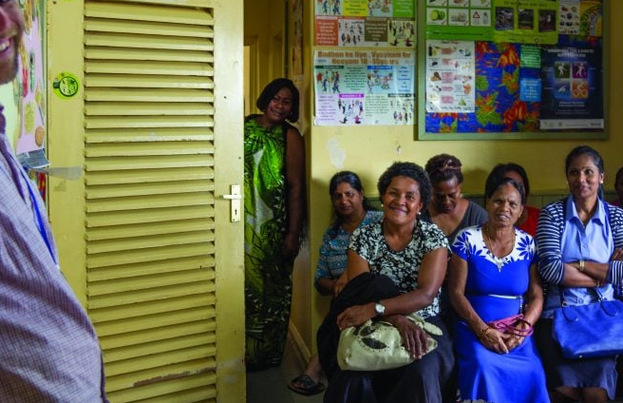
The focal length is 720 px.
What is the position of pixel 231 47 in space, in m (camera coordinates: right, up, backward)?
(-0.28, 0.55, -2.56)

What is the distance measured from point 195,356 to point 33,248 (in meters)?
1.61

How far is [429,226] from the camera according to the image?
275cm

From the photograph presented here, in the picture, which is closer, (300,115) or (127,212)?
(127,212)

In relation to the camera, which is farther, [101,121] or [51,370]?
[101,121]

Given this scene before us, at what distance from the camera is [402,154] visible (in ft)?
12.0

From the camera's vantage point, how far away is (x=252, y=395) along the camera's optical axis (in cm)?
347

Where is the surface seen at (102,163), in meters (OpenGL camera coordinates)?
(-0.68, 0.12, -2.39)

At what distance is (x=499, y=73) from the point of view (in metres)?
3.75

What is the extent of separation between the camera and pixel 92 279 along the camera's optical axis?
2.39 m

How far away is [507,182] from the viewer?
283 cm

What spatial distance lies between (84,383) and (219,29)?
1660 mm

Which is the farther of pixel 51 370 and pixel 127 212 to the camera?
pixel 127 212

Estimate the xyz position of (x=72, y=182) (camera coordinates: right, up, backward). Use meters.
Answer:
(-0.77, 0.06, -2.36)

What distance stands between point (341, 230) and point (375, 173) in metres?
0.41

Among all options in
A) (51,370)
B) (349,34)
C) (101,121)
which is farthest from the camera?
(349,34)

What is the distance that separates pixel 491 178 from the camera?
11.2 feet

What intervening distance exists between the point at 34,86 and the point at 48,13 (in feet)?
0.90

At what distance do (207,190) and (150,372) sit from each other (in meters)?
0.66

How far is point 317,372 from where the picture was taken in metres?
3.56

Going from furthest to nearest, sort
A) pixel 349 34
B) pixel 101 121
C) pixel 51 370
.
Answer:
1. pixel 349 34
2. pixel 101 121
3. pixel 51 370

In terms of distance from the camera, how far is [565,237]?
9.41ft

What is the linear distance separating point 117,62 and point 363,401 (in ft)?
4.66
